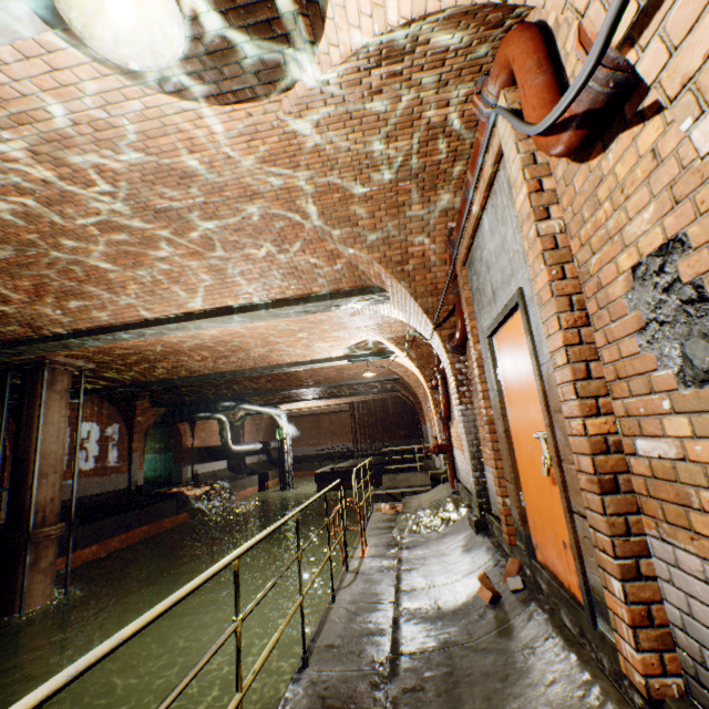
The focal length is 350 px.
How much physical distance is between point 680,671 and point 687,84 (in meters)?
2.29

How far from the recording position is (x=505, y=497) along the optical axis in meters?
3.82

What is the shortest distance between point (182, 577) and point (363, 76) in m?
19.9

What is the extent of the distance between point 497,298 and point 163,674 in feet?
52.3

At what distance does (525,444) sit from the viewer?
10.2 ft

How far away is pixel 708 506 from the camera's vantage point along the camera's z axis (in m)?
1.31

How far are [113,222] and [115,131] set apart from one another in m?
1.64

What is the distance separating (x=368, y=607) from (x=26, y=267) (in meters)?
6.49

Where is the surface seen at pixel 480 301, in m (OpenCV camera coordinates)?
(1.40, -0.58, 3.94)

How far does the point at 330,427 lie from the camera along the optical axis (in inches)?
1401

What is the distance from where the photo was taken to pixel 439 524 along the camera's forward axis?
6.40 metres

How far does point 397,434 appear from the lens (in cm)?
2483

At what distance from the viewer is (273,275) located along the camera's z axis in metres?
5.69

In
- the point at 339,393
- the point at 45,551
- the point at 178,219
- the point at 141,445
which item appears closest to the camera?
the point at 178,219

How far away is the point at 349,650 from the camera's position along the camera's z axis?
334 centimetres

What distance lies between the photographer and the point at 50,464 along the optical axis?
8977mm

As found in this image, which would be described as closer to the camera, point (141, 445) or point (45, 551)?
point (45, 551)

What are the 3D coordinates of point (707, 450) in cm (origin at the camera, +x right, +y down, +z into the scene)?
(128, 35, 129)

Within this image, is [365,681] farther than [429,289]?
No

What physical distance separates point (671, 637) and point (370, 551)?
5.13m

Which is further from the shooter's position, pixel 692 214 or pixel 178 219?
pixel 178 219

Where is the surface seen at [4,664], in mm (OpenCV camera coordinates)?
(-7660, 6786, 7770)

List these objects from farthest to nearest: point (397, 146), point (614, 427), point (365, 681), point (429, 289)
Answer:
point (429, 289)
point (397, 146)
point (365, 681)
point (614, 427)
